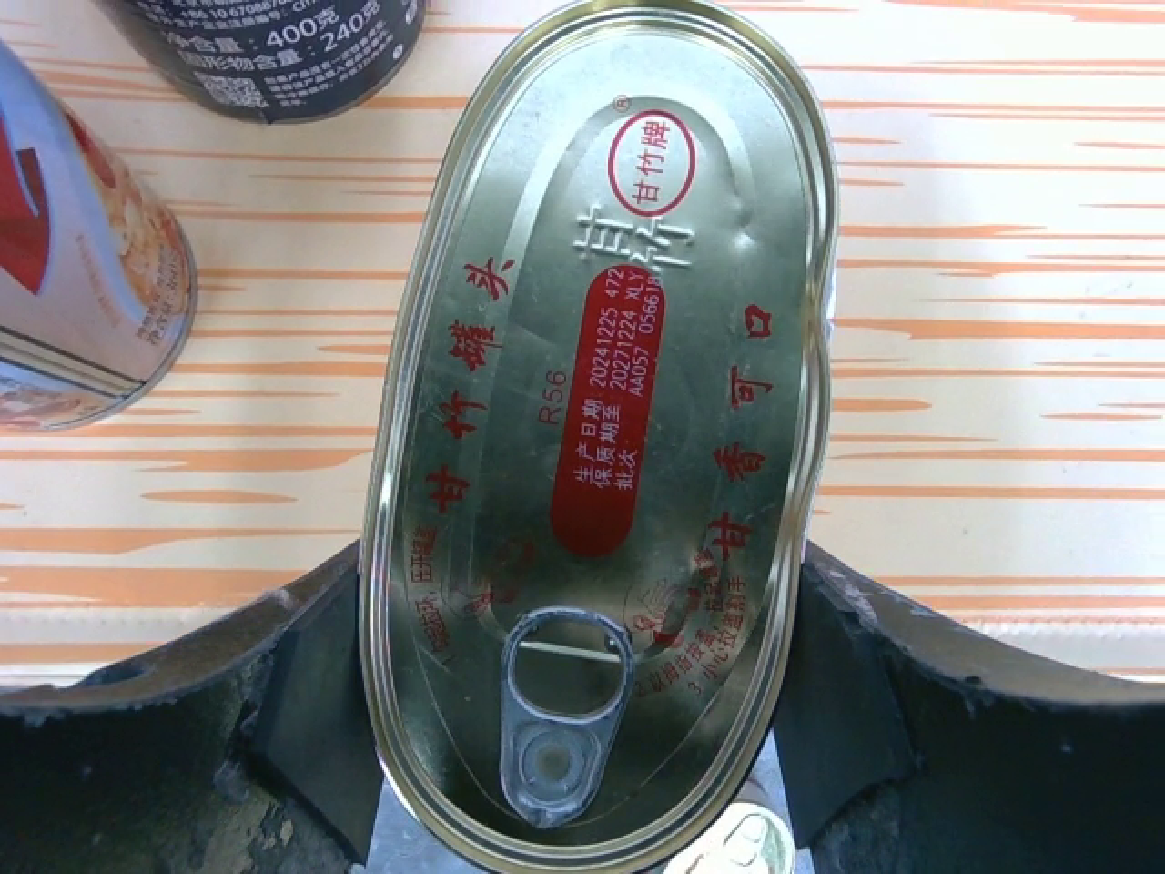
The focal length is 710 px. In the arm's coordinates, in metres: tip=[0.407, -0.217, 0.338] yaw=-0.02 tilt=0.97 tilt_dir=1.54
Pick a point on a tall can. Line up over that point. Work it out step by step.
Tall can: at (95, 255)
Spot straight below the gripper: (582, 527)
Gap right in the picture: about -0.085 m
Gap up in the picture: about 0.048 m
Picture right, in the arm's axes = (cos(yaw), sin(yaw)) = (cos(-0.02), sin(-0.02)) = (1.000, -0.020)
Picture up, in the arm's axes = (-sin(yaw), cos(yaw)) = (0.020, 1.000)
Move = gap right * picture right + gap up * picture up = -0.085 * (1.000, -0.020) + 0.048 * (0.020, 1.000) = (-0.084, 0.050) m
Target = tip + move = (0.407, -0.217) + (-0.084, 0.050) = (0.323, -0.167) m
Length of the move = sqrt((-0.084)^2 + 0.050^2) = 0.098 m
Lined up to begin with (within 0.02 m)? 0.098 >= 0.02, so no
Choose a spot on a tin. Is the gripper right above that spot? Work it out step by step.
Tin: at (605, 414)
Spot straight below the gripper: (582, 527)
Gap right in the picture: about 0.004 m
Gap up in the picture: about 0.018 m
Picture right, in the arm's axes = (cos(yaw), sin(yaw)) = (cos(-0.02), sin(-0.02)) = (1.000, -0.020)
Picture up, in the arm's axes = (-sin(yaw), cos(yaw)) = (0.020, 1.000)
Move = gap right * picture right + gap up * picture up = 0.004 * (1.000, -0.020) + 0.018 * (0.020, 1.000) = (0.004, 0.018) m
Target = tip + move = (0.407, -0.217) + (0.004, 0.018) = (0.411, -0.199) m
Length of the move = sqrt(0.004^2 + 0.018^2) = 0.018 m
Lined up (within 0.02 m)? 0.018 < 0.02, so yes
